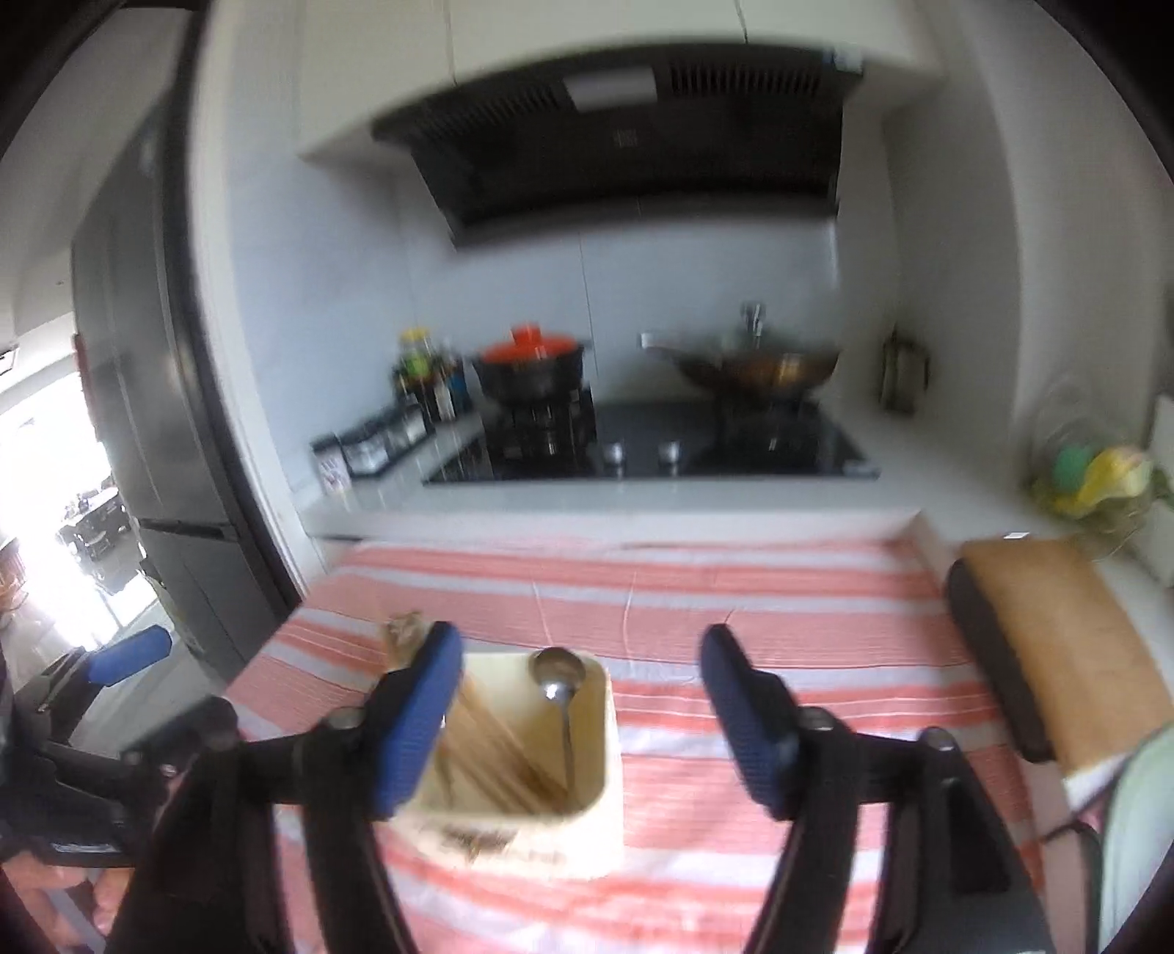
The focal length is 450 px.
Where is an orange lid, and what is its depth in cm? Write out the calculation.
Location: (527, 346)
Endpoints: (488, 348), (570, 336)
Span in pixels = √((570 − 488)² + (348 − 336)²) = 83 px
Physical span ≈ 15.9 cm
Depth = focal length × physical span ÷ span in pixels = 450 × 15.9 ÷ 83 = 86.2 cm
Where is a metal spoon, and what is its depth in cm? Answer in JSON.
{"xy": [560, 674], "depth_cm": 29.1}
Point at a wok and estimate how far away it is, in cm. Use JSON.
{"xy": [756, 365], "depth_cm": 63.0}
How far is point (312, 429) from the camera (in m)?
0.772
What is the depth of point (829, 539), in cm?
54.1
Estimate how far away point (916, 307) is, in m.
0.719
